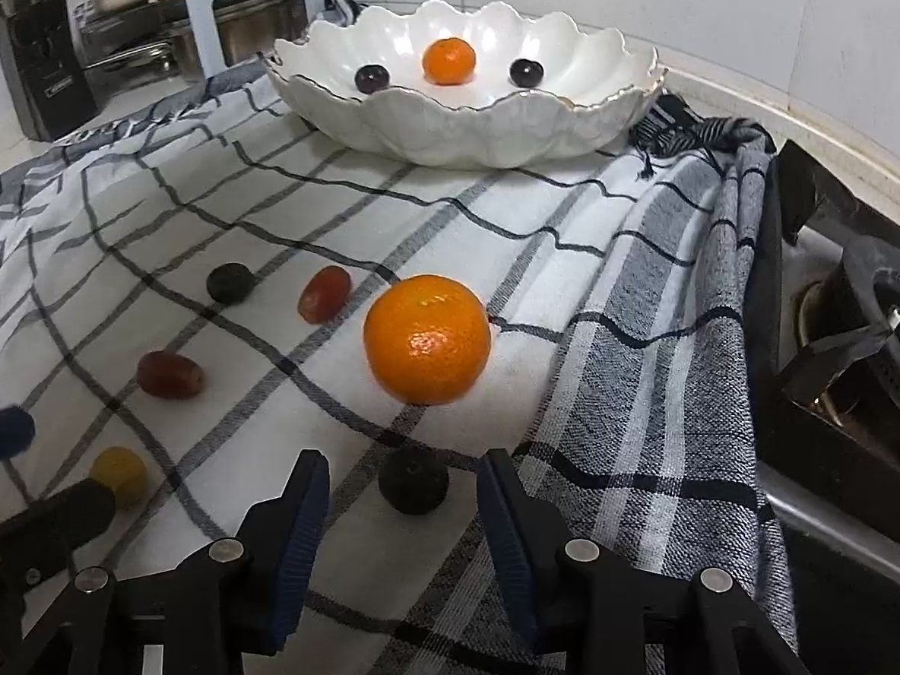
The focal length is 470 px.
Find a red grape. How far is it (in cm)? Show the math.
Pixel: (324, 293)
Edges: (306, 321), (344, 270)
Span in pixels = √((344 - 306)² + (321 - 270)²) = 64 px
True span ≈ 2.8 cm
Distance from the camera = focal length × true span / span in pixels = 470 × 2.8 / 64 = 20.6 cm
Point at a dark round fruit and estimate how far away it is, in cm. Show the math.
Pixel: (413, 482)
Edges: (378, 478), (449, 480)
Span in pixels = √((449 - 378)² + (480 - 478)²) = 71 px
True span ≈ 2.2 cm
Distance from the camera = focal length × true span / span in pixels = 470 × 2.2 / 71 = 14.6 cm
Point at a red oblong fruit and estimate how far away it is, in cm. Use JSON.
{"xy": [170, 375], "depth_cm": 16.9}
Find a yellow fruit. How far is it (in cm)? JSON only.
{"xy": [121, 474], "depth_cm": 13.6}
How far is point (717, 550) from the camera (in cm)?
9.5
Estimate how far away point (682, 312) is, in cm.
16.3
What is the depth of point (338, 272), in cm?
20.1
